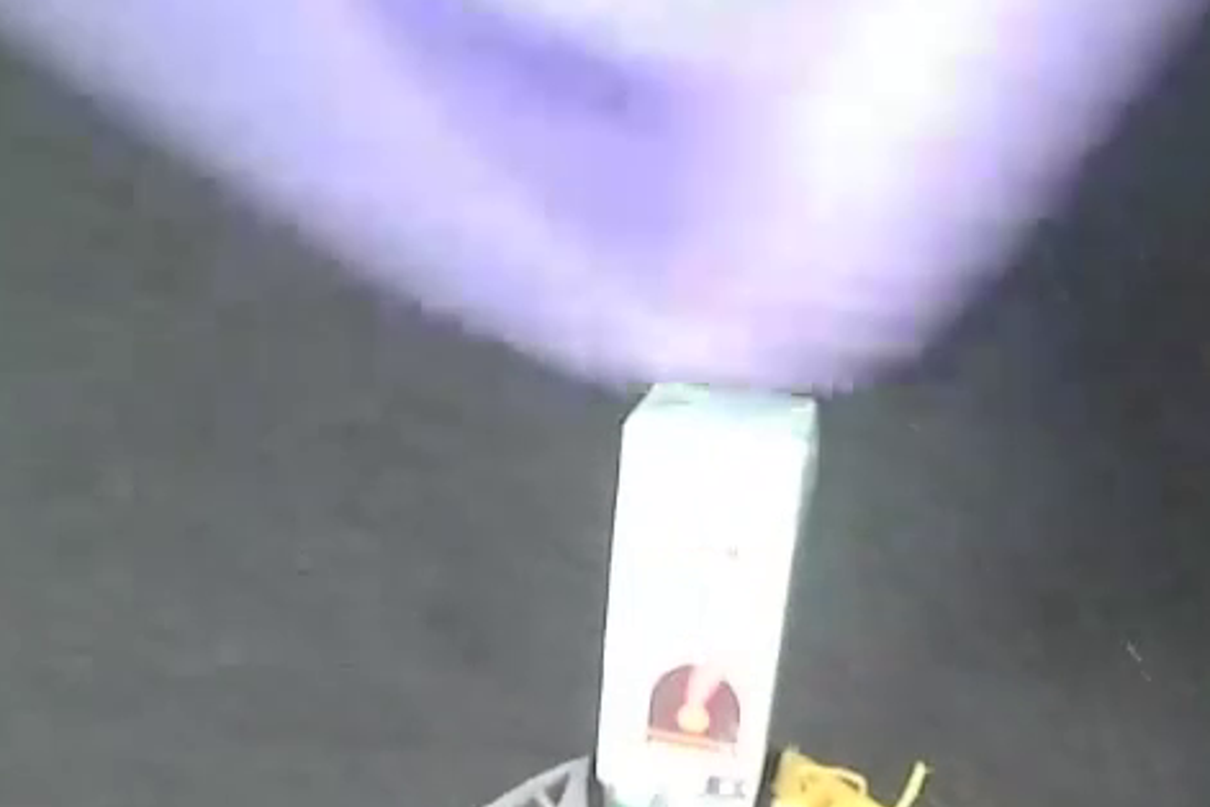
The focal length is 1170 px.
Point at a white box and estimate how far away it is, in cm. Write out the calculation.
Pixel: (718, 463)
Edge pixels: (605, 669), (773, 695)
Size in pixels = sqrt((773 - 605)^2 + (695 - 669)^2) = 170 px
Actual size: about 1.8 cm
Depth = focal length * actual size / size in pixels = 1170 * 1.8 / 170 = 12.4 cm
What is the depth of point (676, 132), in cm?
19.2
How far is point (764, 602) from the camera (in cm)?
12.0
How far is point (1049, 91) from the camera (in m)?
0.179
